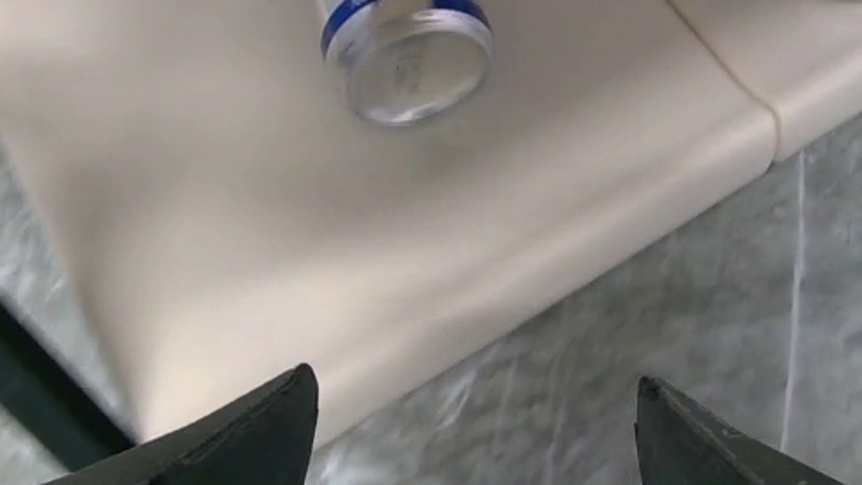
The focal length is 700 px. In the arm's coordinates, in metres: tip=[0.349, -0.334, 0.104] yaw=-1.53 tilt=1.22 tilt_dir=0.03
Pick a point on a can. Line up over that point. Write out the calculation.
Can: at (407, 36)
Spot straight below the gripper: (476, 446)
Offset right in the picture ≈ -0.023 m
Offset up in the picture ≈ 0.107 m
Picture right, in the arm's axes = (cos(yaw), sin(yaw)) = (cos(-1.53), sin(-1.53)) = (0.041, -0.999)
Picture up, in the arm's axes = (-sin(yaw), cos(yaw)) = (0.999, 0.041)
Move = offset right × picture right + offset up × picture up = -0.023 × (0.041, -0.999) + 0.107 × (0.999, 0.041) = (0.106, 0.027) m
Target = tip + move = (0.349, -0.334) + (0.106, 0.027) = (0.455, -0.307) m
Length of the move = √(0.106² + 0.027²) = 0.109 m
Lined up before the move (within 0.02 m)? 0.109 ≥ 0.02, so no
